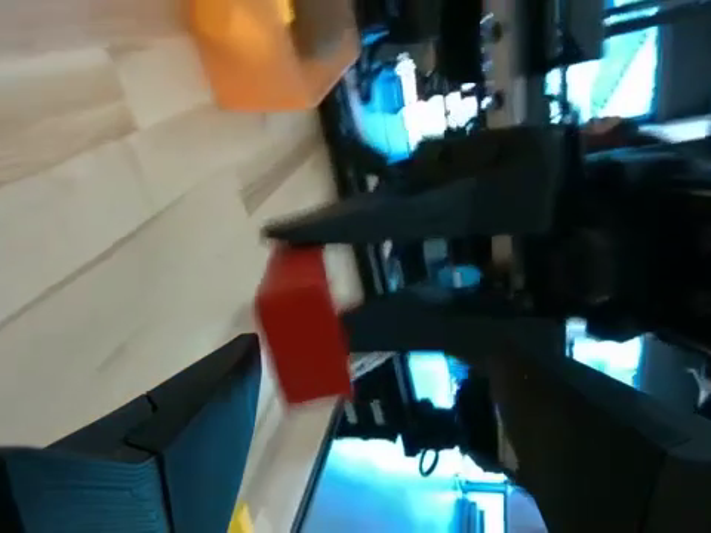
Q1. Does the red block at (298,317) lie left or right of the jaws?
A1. Should be left.

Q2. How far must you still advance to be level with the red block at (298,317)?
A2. About 0.3 inches, forward only.

